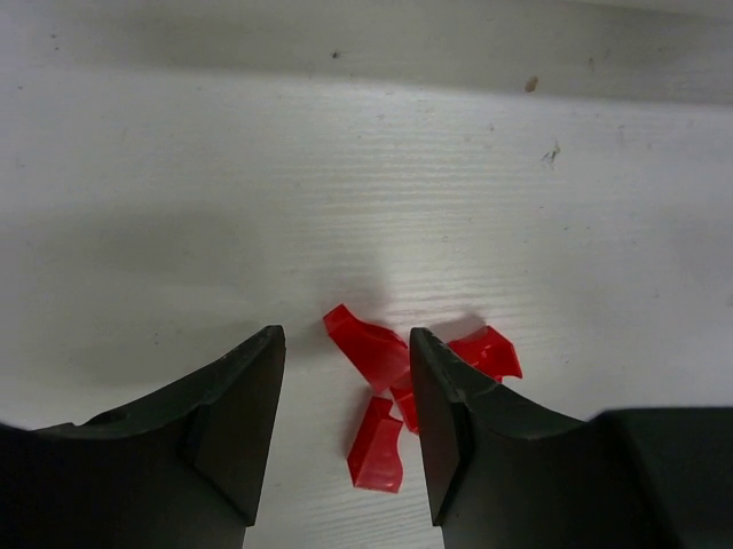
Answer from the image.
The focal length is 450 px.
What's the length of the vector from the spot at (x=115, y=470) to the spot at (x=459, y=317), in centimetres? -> 14.5 centimetres
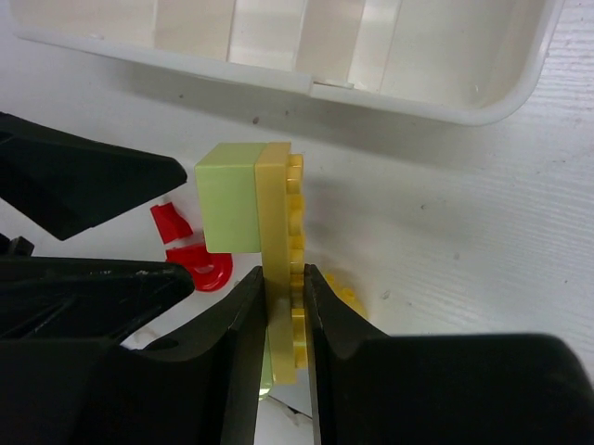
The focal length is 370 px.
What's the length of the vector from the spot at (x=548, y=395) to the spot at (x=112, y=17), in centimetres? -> 30.5 centimetres
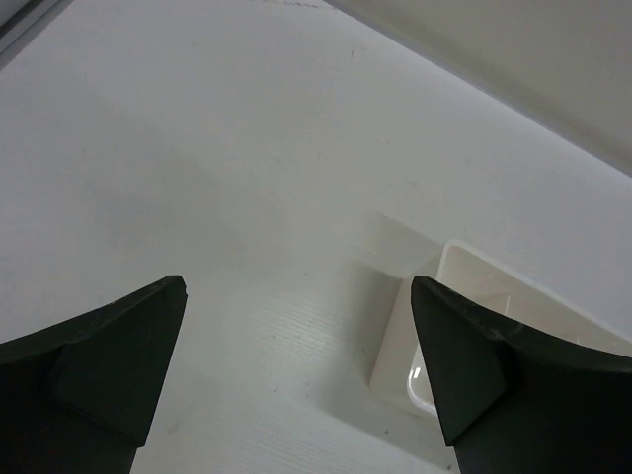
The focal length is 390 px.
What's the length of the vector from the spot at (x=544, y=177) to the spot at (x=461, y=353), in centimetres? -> 53.5 centimetres
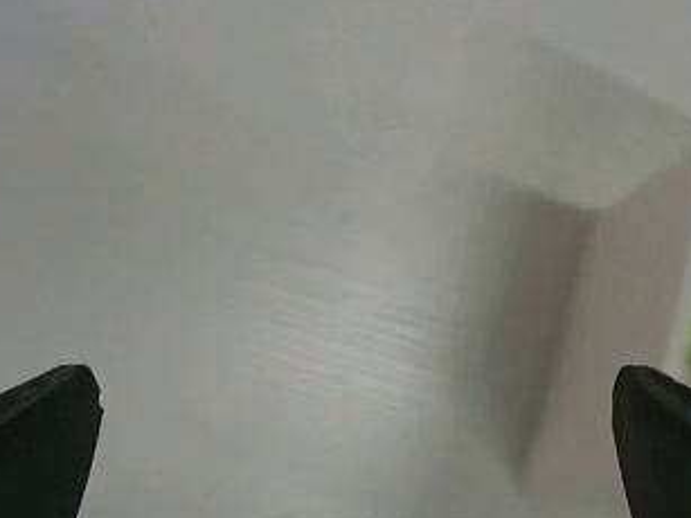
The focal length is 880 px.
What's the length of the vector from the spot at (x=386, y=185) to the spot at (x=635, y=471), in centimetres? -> 20.9 centimetres
